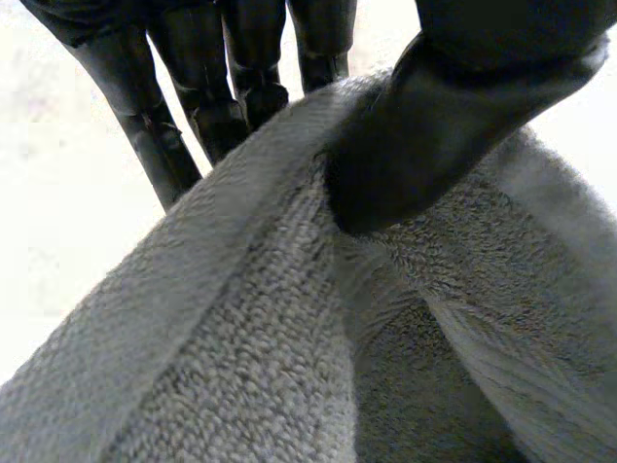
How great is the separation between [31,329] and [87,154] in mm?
232

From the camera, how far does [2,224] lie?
0.46 meters

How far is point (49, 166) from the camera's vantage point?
1.541ft

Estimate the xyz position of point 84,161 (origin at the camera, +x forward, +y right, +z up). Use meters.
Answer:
(0.484, -0.285, 0.089)

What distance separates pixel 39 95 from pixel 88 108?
0.05 m

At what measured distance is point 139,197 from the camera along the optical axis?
0.51 metres

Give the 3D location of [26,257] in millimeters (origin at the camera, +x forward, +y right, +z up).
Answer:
(470, -349, -32)

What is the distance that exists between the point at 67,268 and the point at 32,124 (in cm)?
18.2

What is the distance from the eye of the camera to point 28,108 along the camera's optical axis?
1.495 feet

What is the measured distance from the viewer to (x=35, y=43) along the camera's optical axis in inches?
17.79

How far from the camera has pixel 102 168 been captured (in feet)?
1.62

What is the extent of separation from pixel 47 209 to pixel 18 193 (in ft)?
0.12

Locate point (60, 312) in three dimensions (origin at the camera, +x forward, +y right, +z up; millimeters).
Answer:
(489, -320, -105)

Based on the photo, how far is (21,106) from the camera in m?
0.45

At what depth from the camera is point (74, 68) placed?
0.47 metres

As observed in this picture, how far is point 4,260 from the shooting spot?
0.46 meters

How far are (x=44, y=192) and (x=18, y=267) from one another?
0.321 ft
